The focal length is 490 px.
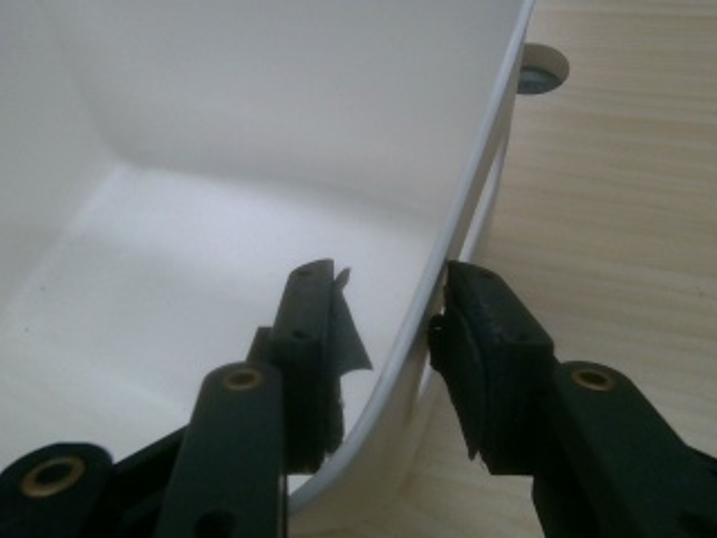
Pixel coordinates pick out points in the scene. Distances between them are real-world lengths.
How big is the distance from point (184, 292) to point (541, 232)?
0.189 meters

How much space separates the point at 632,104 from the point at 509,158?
0.081 meters

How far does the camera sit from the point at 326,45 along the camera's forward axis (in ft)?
0.717

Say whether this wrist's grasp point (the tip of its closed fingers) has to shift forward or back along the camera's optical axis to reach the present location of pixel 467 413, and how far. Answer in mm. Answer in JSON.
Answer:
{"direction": "back", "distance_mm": 30}

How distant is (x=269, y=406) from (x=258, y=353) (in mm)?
17

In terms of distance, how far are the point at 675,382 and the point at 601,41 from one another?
220mm

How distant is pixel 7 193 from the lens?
259mm

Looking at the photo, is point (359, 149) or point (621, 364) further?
point (359, 149)

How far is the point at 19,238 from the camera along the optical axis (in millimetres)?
266

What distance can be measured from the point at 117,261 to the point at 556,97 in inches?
10.85

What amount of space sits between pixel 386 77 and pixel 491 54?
0.157 ft

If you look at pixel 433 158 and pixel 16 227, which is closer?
pixel 433 158

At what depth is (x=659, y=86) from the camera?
0.945 ft

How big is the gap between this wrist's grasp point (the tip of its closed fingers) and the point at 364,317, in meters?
0.127

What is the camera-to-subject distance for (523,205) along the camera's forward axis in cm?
26.3

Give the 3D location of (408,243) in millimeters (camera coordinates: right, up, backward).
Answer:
(26, 13, -256)

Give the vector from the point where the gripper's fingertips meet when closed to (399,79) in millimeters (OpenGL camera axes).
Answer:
(12, 90, -103)

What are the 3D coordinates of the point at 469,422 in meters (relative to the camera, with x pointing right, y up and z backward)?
(0.018, -0.025, -0.081)

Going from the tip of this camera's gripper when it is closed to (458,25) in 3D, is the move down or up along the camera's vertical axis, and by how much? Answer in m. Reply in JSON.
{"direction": "up", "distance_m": 0.101}

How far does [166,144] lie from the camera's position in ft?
0.947

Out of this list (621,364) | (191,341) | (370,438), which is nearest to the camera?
(370,438)

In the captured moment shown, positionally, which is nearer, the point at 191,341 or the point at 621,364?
the point at 621,364

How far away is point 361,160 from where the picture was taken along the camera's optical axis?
0.253m

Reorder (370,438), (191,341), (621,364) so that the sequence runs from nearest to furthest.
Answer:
(370,438) → (621,364) → (191,341)

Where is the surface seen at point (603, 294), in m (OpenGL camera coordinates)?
(0.116, -0.012, -0.233)

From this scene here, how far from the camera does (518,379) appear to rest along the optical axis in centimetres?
7.3

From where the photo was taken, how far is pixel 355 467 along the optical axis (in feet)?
0.256
